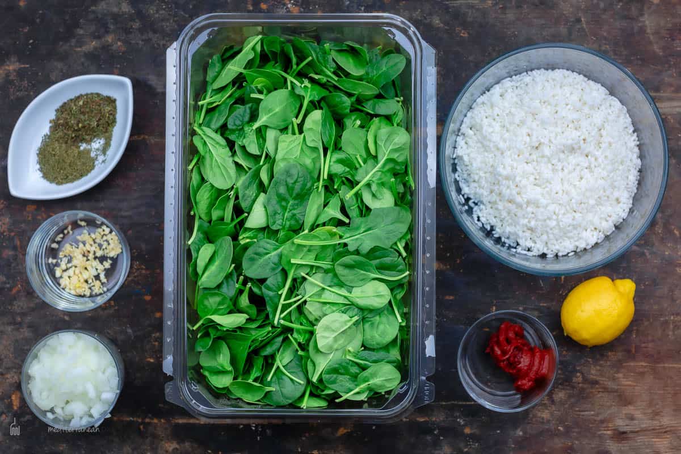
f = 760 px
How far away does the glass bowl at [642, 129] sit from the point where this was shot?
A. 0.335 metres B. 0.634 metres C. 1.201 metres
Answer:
B. 0.634 metres
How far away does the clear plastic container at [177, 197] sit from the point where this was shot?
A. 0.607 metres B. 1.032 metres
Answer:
A. 0.607 metres
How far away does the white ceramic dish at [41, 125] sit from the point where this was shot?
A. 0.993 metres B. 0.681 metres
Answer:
B. 0.681 metres
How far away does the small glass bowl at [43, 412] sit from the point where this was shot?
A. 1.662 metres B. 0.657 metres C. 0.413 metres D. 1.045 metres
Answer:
B. 0.657 metres
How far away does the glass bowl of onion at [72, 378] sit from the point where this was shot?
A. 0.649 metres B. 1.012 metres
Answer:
A. 0.649 metres
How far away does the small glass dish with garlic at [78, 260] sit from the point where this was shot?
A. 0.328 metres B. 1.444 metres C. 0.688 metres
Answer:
C. 0.688 metres
